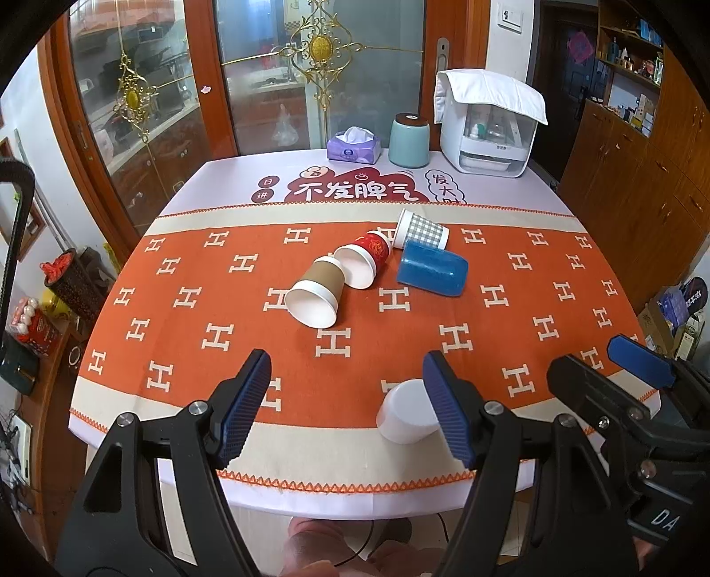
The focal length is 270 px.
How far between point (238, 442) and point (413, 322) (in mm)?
346

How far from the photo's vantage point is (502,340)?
1.193ft

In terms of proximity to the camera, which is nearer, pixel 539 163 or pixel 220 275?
pixel 220 275

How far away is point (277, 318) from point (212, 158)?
0.73 metres

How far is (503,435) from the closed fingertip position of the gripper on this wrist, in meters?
0.08

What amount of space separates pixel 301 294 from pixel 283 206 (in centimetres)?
30.6

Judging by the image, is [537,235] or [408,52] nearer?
[537,235]

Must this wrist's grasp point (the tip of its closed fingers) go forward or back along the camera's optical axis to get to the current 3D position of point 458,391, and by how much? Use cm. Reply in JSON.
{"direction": "back", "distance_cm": 4.4}

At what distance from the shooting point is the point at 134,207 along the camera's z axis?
1099mm

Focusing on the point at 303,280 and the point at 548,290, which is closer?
the point at 303,280

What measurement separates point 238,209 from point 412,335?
0.48 m

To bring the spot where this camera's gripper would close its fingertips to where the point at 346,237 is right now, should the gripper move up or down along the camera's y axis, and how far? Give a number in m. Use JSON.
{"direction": "up", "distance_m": 0.114}

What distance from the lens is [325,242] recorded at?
1.665 ft

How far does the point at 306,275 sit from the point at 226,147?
0.71 meters

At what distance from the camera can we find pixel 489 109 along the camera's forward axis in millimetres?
563

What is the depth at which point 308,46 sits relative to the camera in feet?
1.87

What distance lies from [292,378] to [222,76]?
2.832 feet

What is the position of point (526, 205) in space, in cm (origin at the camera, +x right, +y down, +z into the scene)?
(47.9, -20.0, 60.7)

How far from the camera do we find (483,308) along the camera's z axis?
403 mm

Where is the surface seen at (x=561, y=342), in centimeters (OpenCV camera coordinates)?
(36.0, 10.6, 35.0)

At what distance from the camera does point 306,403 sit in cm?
31.8

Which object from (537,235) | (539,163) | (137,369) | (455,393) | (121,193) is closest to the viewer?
(455,393)

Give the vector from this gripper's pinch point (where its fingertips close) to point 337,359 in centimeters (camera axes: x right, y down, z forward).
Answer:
(-1.5, 7.3, 22.7)

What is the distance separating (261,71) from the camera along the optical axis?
0.62m

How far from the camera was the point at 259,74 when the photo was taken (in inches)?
24.87

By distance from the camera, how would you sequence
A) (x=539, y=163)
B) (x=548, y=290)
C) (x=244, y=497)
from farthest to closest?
(x=539, y=163)
(x=548, y=290)
(x=244, y=497)

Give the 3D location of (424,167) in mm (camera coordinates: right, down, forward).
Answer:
(214, -317, 712)
